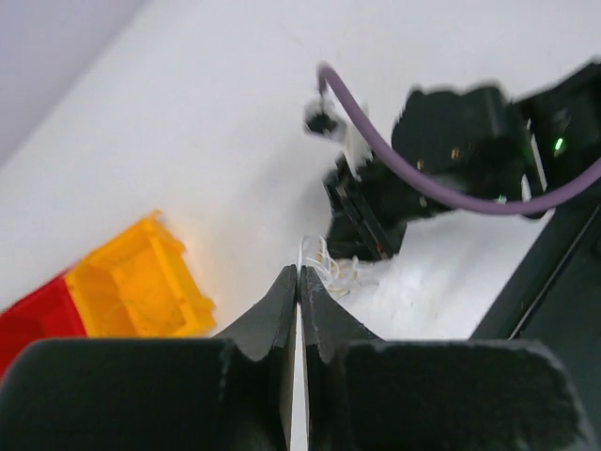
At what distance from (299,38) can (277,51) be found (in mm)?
38

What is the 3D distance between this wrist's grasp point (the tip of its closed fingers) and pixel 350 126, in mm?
185

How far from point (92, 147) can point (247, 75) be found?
26.4cm

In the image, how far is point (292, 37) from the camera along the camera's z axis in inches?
21.59

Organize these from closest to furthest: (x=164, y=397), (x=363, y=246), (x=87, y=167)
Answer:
(x=164, y=397) < (x=363, y=246) < (x=87, y=167)

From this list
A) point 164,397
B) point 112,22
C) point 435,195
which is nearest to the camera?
point 164,397

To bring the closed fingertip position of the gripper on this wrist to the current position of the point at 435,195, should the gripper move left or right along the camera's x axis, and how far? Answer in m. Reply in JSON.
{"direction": "right", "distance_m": 0.082}

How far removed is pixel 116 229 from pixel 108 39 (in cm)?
33.9

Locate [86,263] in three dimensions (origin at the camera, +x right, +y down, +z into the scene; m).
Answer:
(-0.273, 0.041, 0.462)

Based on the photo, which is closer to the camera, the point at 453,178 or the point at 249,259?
the point at 453,178

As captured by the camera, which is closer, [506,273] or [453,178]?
[453,178]

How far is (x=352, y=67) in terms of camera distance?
515 millimetres

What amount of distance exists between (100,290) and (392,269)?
1.185 ft

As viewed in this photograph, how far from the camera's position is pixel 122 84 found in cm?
58.7

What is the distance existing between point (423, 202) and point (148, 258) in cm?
36.9

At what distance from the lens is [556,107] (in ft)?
0.786

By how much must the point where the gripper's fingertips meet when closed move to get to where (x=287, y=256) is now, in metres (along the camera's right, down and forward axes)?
(-0.017, 0.014, 0.312)

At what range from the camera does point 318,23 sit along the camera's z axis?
1.793ft

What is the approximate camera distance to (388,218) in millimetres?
325

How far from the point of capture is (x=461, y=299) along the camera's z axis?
1.358 feet

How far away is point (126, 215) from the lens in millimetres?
520

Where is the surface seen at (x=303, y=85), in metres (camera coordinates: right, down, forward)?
(0.001, -0.206, 0.521)

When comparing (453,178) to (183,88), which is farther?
(183,88)

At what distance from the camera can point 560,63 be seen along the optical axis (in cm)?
46.1

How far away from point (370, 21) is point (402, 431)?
0.601m

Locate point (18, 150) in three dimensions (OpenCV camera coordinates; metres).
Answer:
(-0.463, -0.131, 0.592)

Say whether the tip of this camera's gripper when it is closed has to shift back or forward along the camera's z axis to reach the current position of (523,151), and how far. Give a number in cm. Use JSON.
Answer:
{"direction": "forward", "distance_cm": 6.9}
